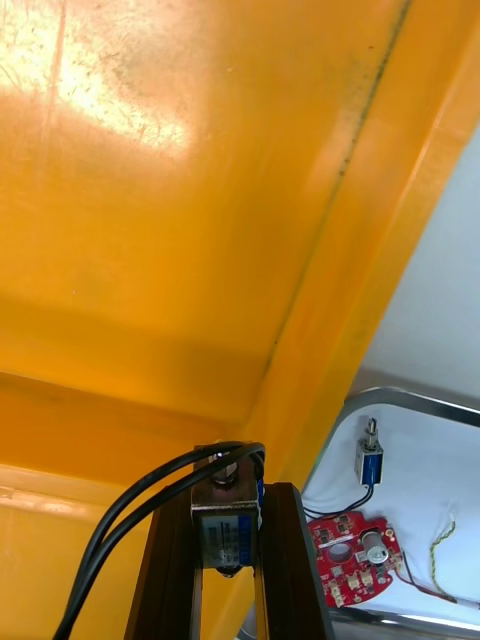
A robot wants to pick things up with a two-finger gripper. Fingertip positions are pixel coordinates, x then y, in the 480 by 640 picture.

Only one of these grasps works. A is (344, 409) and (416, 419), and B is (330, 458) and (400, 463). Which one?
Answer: B

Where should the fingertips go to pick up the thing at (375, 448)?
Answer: [[340, 463], [390, 460]]

